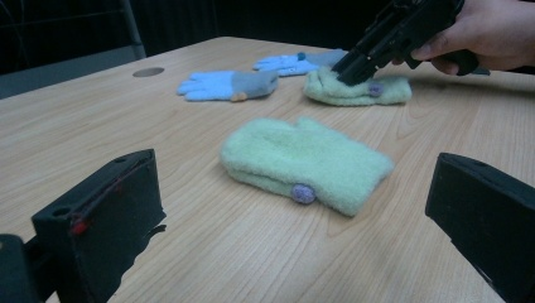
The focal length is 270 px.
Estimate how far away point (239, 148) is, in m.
0.199
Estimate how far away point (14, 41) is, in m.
1.222
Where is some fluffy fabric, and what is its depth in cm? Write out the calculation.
Location: (299, 160)
Edge pixels: (230, 134), (375, 186)
Size in pixels = √((375 − 230)² + (186 − 134)²) = 154 px
Physical size ≈ 10.9 cm
Depth = focal length × physical size ÷ size in pixels = 270 × 10.9 ÷ 154 = 19.1 cm
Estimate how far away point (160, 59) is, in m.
0.499
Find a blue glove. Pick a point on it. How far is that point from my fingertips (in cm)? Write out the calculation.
Where the fingertips would meet: pixel (292, 167), depth ≈ 11.2 cm
Blue glove: pixel (231, 85), depth ≈ 33.6 cm
Forward = object depth − fingertip depth = 33.6 − 11.2 = 22.4 cm
Right of the fingertips ≈ -5.3 cm
Down from the fingertips ≈ -8.8 cm
Distance = √(forward² + right² + down²) = √(22.4² + (-5.3)² + (-8.8)²) = 24.6 cm
